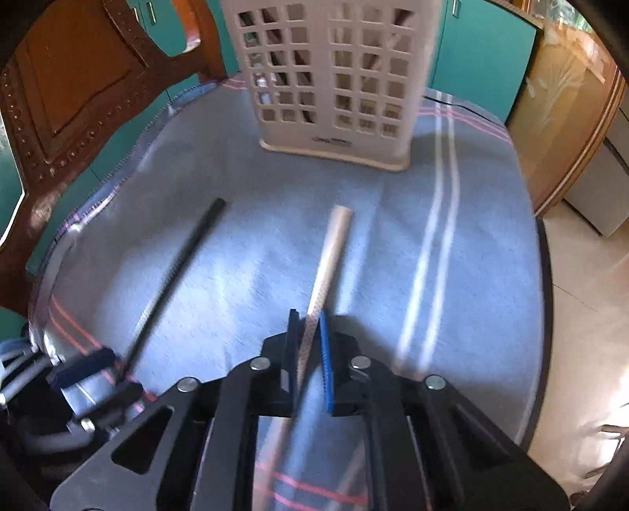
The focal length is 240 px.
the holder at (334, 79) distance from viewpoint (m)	0.13
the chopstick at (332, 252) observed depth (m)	0.14
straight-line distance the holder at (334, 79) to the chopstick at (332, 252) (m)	0.12
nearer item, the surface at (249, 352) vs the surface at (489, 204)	surface at (249, 352)
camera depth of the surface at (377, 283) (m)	0.13
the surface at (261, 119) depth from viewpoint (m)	0.18
